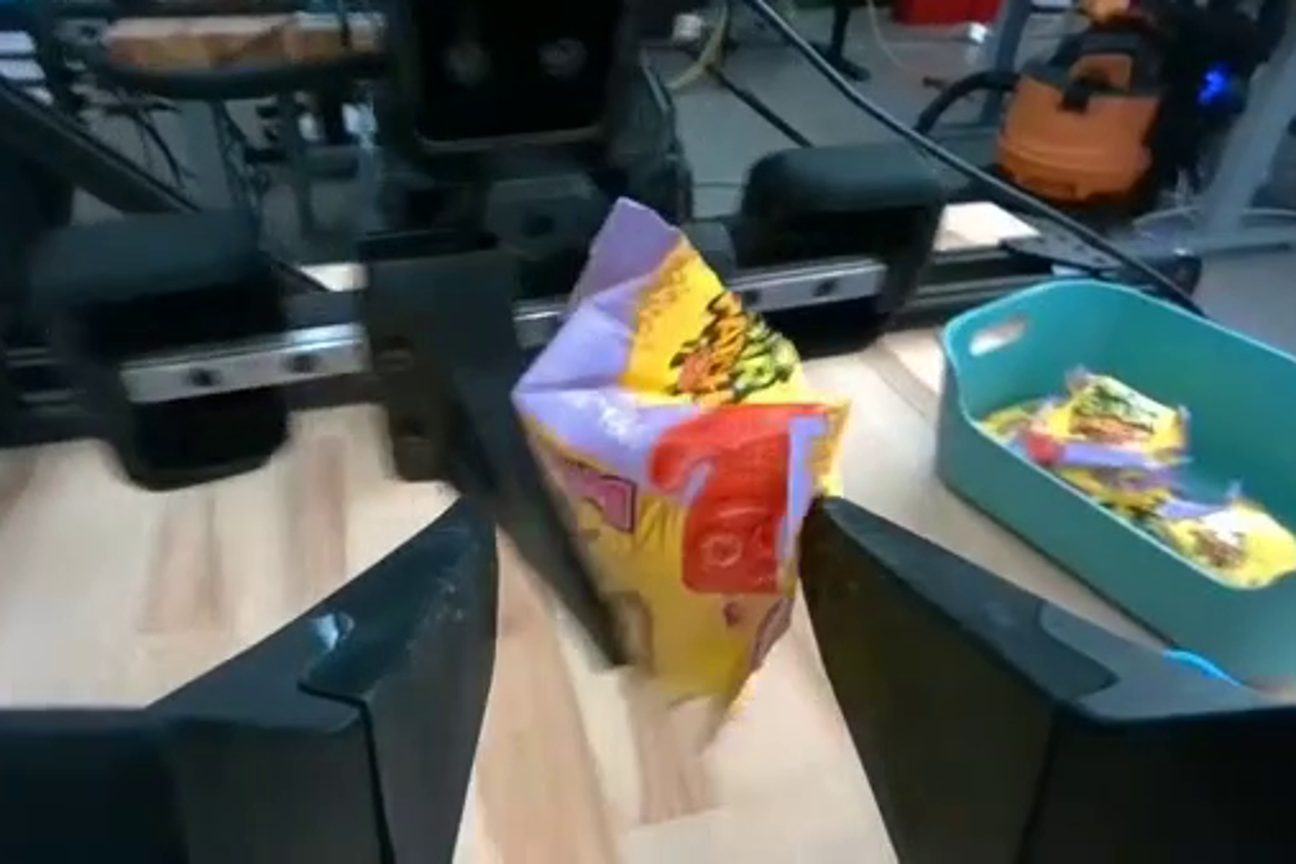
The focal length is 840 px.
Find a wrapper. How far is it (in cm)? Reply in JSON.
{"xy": [681, 428], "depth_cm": 9.7}
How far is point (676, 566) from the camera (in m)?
0.101
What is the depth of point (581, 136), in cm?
17.7
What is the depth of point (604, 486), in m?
0.102
